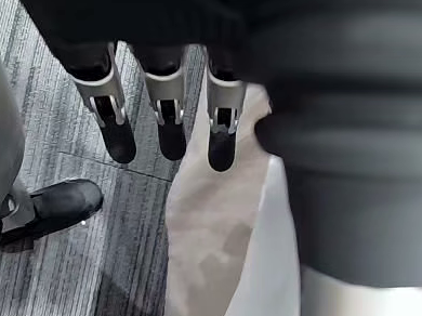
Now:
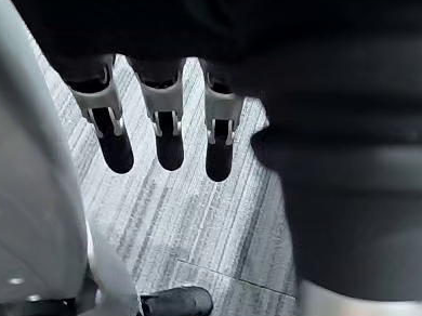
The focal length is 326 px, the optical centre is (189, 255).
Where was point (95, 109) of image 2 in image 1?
on the gripper
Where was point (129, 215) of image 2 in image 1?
out of view
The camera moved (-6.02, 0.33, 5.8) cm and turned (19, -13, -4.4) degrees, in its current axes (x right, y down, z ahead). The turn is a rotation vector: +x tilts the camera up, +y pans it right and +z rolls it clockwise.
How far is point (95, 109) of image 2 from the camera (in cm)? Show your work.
In image 1: it moves with the camera, so can't triangulate
Depth by eye ~ 13.6 cm
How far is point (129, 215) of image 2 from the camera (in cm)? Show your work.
In image 1: out of view, so can't triangulate
Depth by eye ~ 64.0 cm
